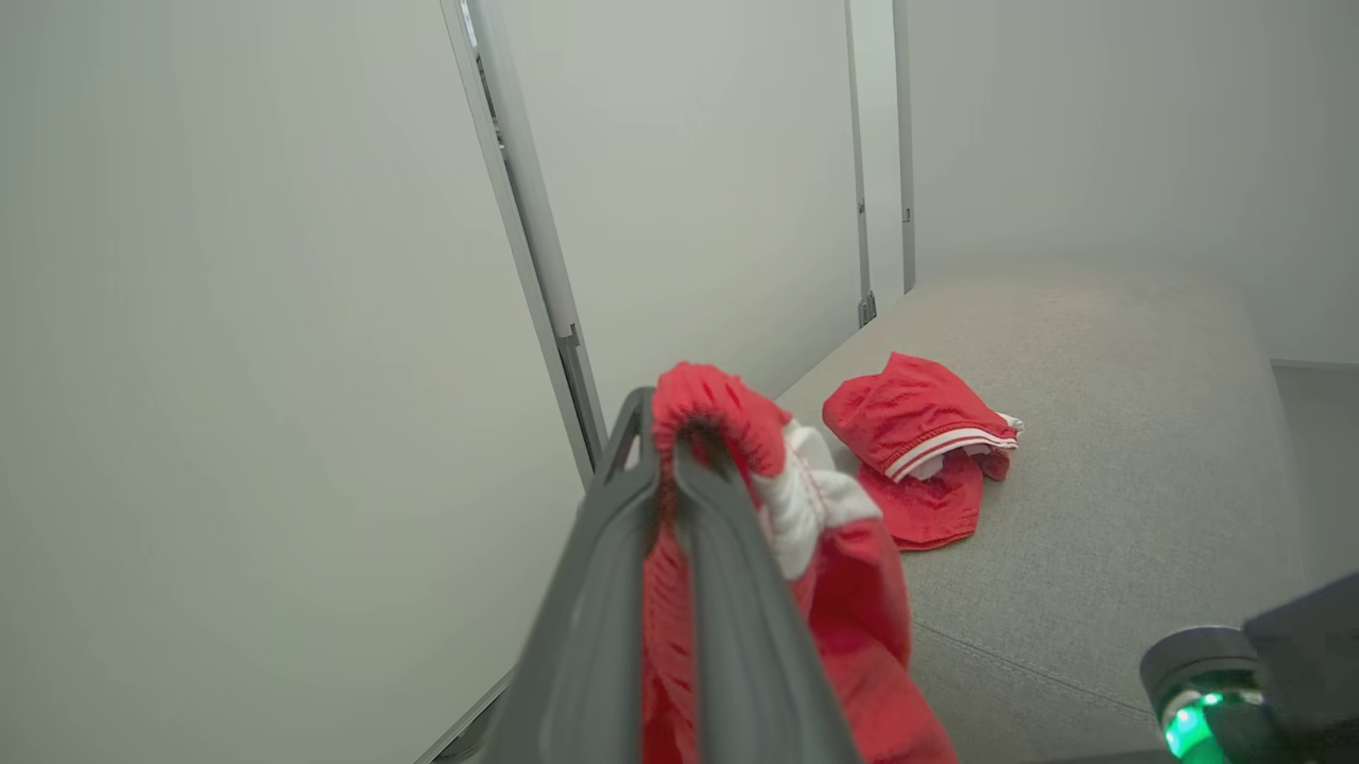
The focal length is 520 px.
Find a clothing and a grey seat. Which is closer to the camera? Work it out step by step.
Clothing: pixel (927, 436), depth ≈ 45.2 cm
Grey seat: pixel (1130, 548), depth ≈ 38.2 cm
Compare the depths: 38.2 < 45.2
Closer to the camera: grey seat
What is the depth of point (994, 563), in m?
0.40
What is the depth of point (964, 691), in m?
0.36
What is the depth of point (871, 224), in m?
1.41
